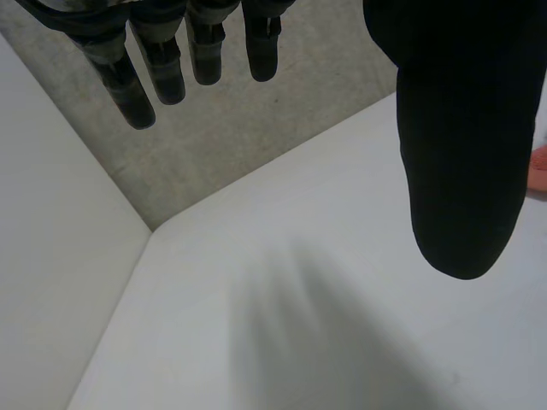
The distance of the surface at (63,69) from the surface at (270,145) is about 398 mm.
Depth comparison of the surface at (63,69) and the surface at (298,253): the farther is the surface at (63,69).
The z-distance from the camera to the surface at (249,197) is 565 mm.
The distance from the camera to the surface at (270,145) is 689 mm.
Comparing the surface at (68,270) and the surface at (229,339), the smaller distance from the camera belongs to the surface at (229,339).
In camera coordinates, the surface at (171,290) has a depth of 413 mm.
